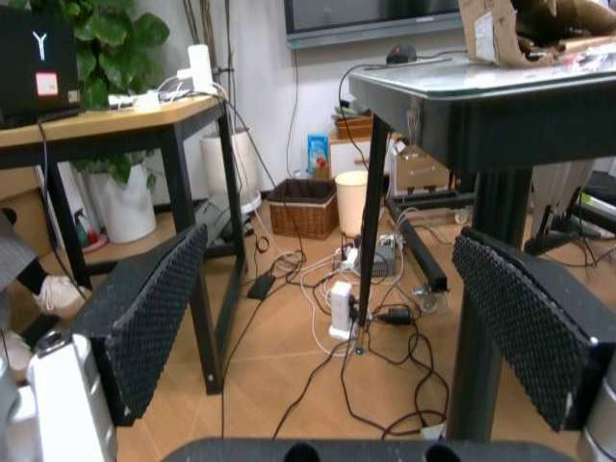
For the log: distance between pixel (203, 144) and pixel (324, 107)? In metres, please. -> 0.994m
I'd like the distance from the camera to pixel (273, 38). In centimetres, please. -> 242.9cm
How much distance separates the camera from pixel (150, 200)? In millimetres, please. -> 2376mm
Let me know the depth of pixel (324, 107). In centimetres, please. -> 255.8cm
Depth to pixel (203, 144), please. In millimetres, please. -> 2257mm
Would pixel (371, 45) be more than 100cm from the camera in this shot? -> Yes
